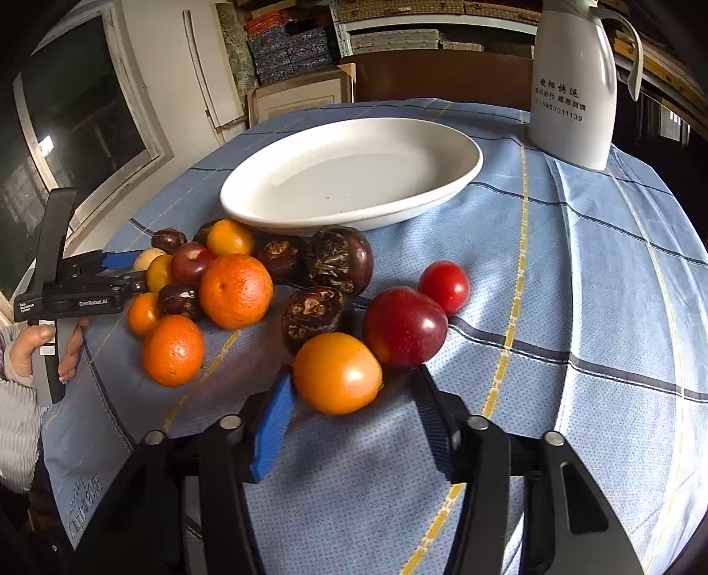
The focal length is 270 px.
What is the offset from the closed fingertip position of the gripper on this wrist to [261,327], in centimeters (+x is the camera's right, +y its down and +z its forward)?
(-6.1, -2.0, 3.5)

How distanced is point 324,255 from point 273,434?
9.8 cm

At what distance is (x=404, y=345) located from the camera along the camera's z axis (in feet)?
0.372

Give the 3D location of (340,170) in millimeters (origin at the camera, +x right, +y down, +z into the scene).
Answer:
(-17, -141, 272)

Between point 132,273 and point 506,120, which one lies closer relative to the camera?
point 132,273

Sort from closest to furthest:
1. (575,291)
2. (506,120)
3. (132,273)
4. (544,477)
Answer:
(544,477) < (575,291) < (132,273) < (506,120)

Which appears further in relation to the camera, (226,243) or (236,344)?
(226,243)

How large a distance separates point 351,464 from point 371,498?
19 mm

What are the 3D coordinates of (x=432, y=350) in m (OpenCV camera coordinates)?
(0.034, 0.022, 0.115)

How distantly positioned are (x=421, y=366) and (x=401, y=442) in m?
0.036

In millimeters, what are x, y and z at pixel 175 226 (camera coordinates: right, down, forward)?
(-242, -100, 296)

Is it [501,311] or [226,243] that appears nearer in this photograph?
[501,311]

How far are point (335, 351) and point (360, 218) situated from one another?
85 mm

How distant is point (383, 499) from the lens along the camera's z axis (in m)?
0.094

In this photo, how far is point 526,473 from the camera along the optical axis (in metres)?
0.057

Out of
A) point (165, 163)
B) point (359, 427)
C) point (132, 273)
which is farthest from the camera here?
point (165, 163)

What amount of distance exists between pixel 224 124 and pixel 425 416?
1.645 metres

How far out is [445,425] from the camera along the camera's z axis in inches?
2.96

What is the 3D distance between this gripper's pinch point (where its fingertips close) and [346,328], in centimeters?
2.5

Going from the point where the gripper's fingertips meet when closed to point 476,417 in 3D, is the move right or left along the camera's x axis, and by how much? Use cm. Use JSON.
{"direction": "right", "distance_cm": 3.7}

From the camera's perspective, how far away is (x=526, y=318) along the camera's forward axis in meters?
0.135

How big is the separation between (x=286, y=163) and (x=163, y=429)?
30.9 centimetres

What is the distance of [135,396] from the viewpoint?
0.464 ft

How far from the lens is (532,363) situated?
0.390 ft

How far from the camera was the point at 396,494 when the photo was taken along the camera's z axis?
9.4cm

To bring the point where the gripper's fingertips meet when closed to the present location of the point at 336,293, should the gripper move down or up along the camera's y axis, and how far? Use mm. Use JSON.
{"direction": "up", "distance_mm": 41}

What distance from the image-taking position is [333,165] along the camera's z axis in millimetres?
285
